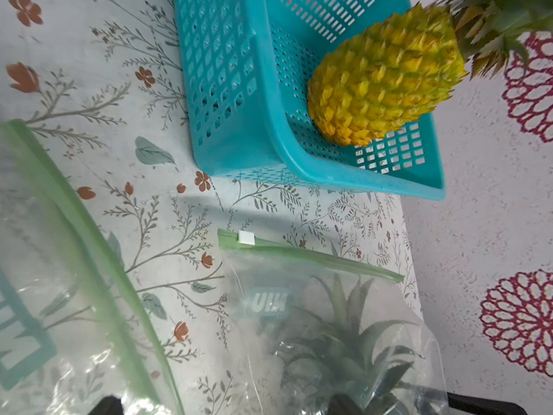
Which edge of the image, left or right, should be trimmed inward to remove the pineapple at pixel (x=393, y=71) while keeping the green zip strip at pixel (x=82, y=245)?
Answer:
right
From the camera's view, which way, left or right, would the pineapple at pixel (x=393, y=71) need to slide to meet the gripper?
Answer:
left
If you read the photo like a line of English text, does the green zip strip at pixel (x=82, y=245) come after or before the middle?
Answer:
before
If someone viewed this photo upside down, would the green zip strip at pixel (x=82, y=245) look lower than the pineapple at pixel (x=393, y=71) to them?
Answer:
no
